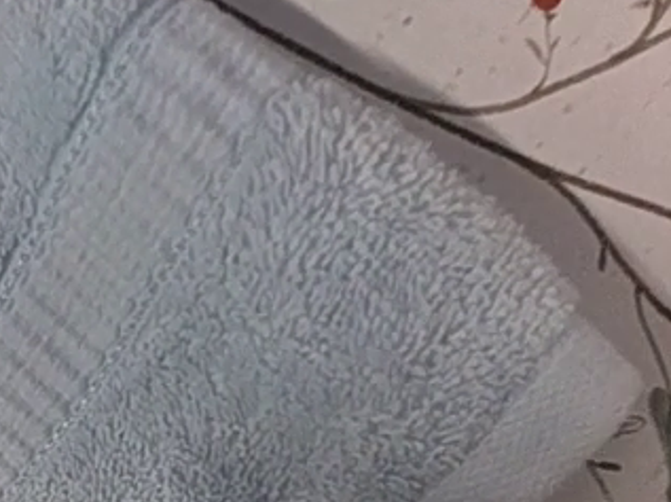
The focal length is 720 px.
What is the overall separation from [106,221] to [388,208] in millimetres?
43

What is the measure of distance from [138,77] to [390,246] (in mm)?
45

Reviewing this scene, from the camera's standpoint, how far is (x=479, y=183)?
0.342ft

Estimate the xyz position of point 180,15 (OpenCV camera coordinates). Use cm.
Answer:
(-2.2, -3.5, 10.2)

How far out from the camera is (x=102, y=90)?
10.4cm

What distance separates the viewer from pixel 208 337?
109 mm

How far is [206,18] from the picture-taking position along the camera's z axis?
10.2 centimetres

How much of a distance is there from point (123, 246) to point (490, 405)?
61 mm

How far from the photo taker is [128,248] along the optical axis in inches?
4.25

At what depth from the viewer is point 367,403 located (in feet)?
0.353

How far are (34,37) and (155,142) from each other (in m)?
0.027

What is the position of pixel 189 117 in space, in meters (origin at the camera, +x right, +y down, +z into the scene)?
(-0.021, -0.020, 0.103)

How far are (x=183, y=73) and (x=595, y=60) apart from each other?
61mm

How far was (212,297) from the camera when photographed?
0.354ft

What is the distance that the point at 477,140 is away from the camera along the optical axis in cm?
10.3

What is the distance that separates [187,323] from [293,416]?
0.022 metres

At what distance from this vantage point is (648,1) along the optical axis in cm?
9.7

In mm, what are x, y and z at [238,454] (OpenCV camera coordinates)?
(-15, 33, 112)
